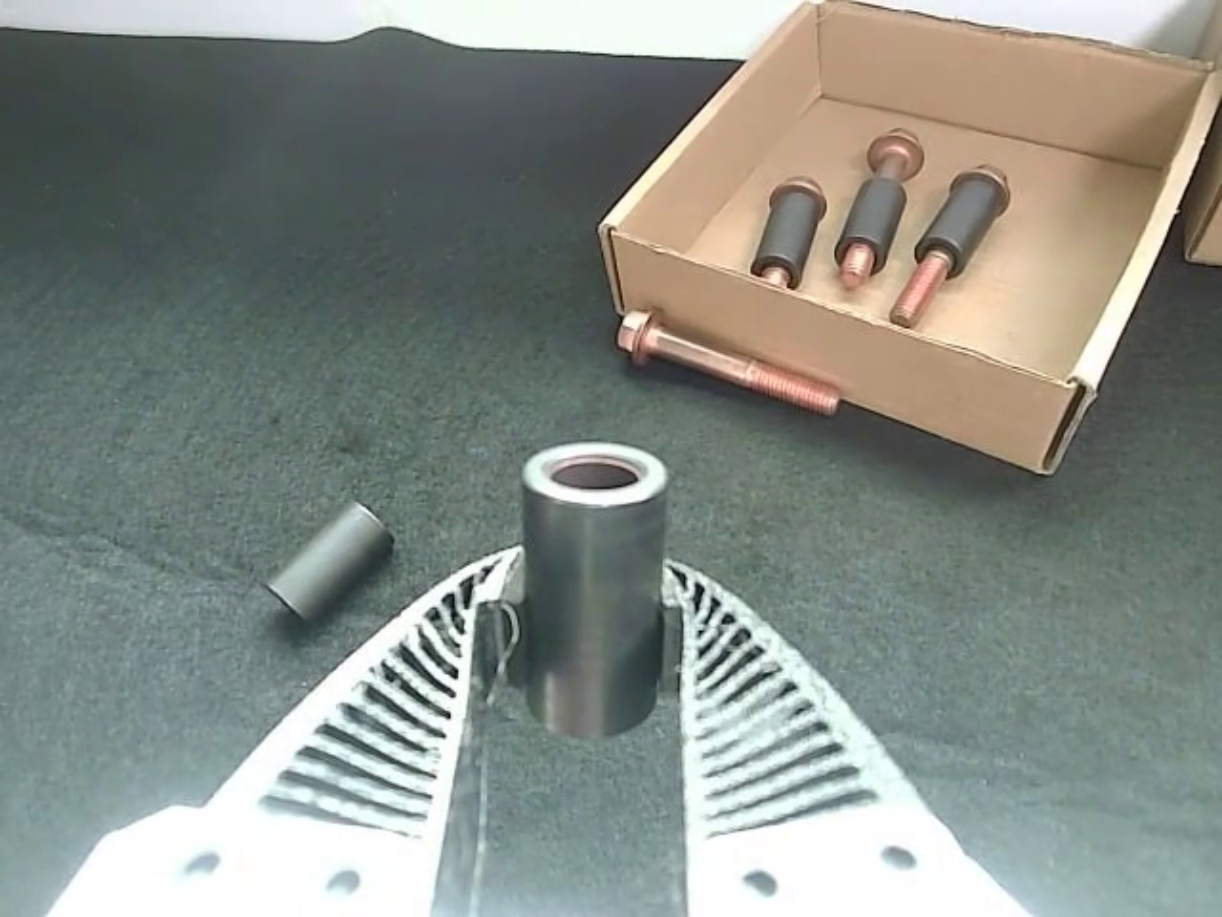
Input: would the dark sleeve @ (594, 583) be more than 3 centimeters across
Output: no
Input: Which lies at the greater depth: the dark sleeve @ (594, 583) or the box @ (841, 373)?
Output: the box
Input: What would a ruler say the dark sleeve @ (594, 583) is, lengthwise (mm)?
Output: 39 millimeters
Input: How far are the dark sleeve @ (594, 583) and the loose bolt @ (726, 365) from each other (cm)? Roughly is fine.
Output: 20 centimeters
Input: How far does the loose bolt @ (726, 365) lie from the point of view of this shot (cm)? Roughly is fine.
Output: 30 centimeters
